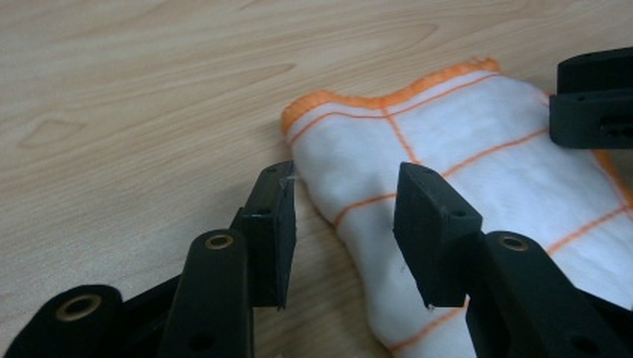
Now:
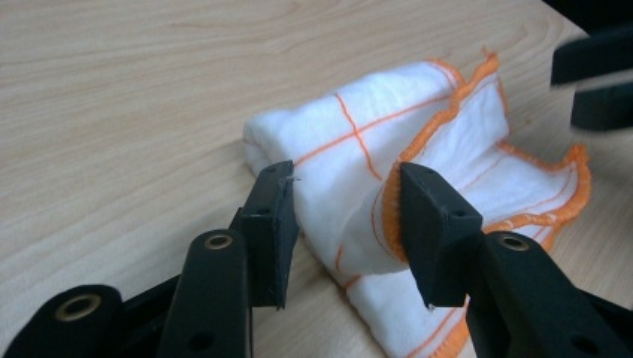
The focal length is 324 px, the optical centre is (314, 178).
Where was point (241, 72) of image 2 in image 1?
hidden
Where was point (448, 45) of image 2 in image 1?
out of view
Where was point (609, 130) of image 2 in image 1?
moved
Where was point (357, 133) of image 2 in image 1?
moved
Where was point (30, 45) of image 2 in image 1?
[101, 246]
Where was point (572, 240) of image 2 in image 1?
out of view
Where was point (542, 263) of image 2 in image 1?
on the gripper
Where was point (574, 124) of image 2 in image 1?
moved
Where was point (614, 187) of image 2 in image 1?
out of view
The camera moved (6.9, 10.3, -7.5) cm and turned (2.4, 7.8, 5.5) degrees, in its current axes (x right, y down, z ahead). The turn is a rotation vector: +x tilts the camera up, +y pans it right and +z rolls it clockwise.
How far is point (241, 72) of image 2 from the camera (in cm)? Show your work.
Same point in image 1: hidden, so can't triangulate
Estimated depth ~ 19.4 cm
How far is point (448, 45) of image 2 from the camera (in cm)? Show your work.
Same point in image 1: out of view, so can't triangulate
Estimated depth ~ 27.1 cm
